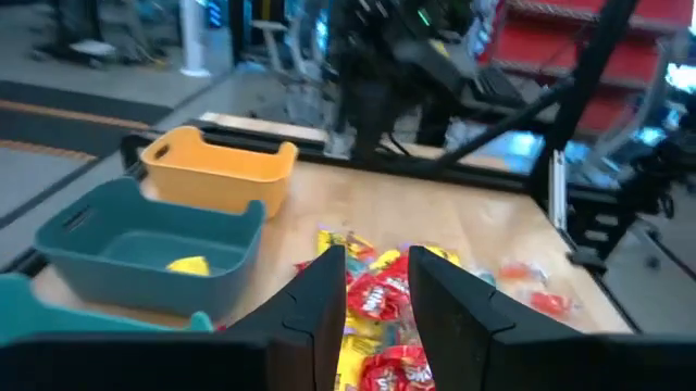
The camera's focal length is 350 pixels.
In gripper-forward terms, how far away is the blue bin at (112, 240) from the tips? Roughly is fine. 0.29 m.
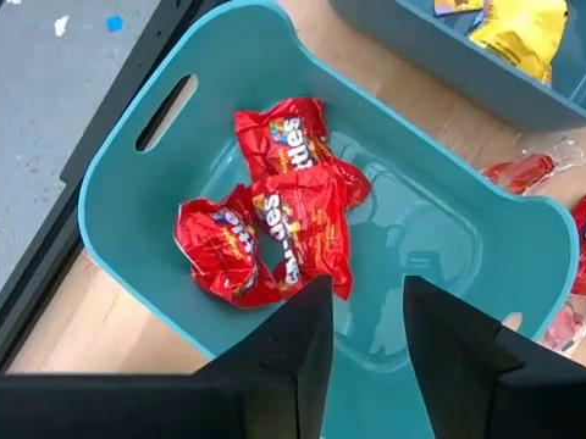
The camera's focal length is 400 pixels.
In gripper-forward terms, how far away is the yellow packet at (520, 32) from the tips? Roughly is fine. 0.14 m.
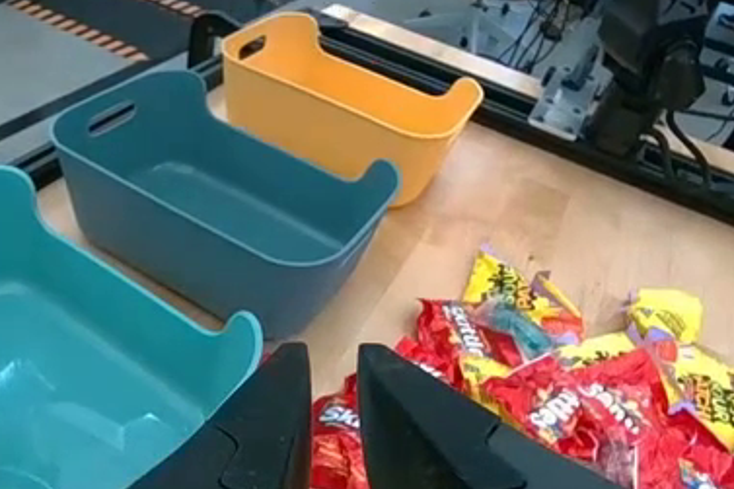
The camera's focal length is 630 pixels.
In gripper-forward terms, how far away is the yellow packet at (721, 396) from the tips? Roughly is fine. 0.26 m.
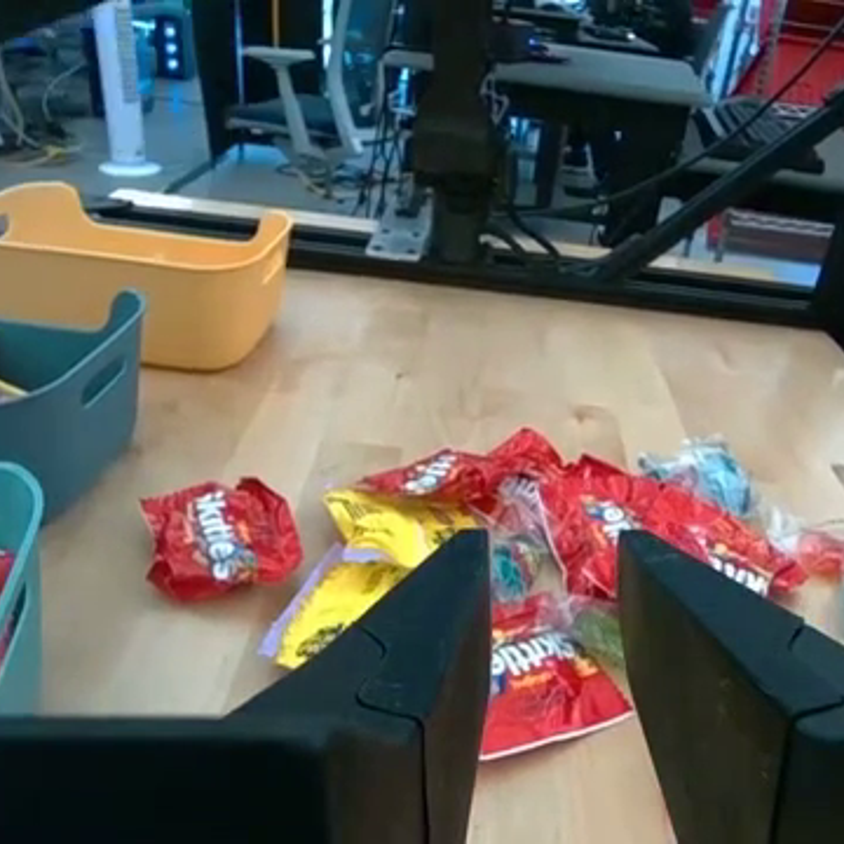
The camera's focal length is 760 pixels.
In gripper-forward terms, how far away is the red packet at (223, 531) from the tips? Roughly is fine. 0.22 m.
